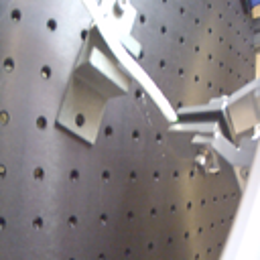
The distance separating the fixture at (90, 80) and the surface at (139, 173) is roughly 0.072 m.
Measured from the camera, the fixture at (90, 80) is 0.137 m away.
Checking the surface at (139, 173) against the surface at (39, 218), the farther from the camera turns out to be the surface at (139, 173).
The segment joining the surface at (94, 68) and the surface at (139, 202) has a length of 0.094 m.
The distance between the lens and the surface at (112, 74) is 0.125 m.
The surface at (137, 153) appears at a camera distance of 0.173 m.
